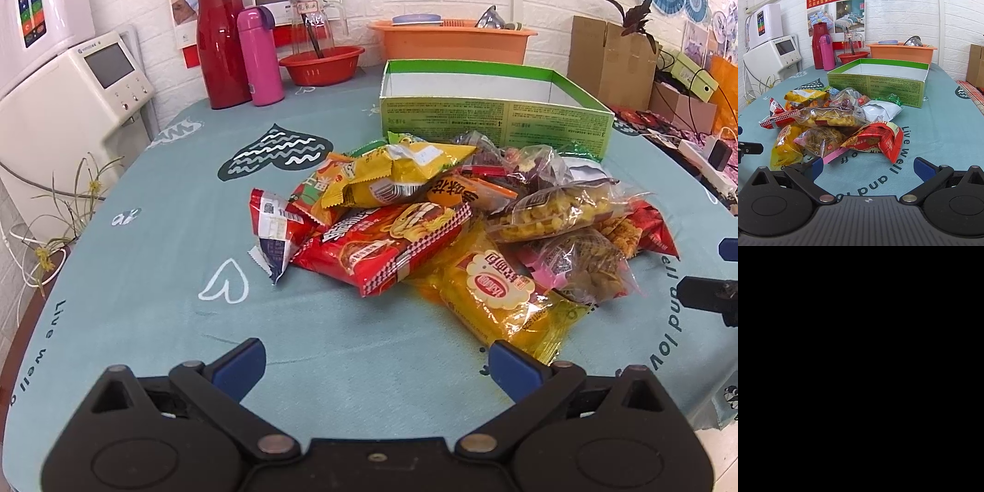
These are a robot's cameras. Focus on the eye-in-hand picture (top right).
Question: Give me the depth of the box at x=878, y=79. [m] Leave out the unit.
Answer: 0.312

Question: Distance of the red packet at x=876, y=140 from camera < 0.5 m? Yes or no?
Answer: Yes

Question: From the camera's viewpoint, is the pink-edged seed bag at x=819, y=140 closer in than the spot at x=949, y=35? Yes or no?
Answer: Yes

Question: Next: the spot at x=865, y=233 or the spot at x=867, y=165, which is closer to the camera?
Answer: spot at x=865, y=233

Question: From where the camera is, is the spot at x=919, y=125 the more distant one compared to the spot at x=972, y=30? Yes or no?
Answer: No

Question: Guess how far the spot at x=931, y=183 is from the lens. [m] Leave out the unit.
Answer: 0.065

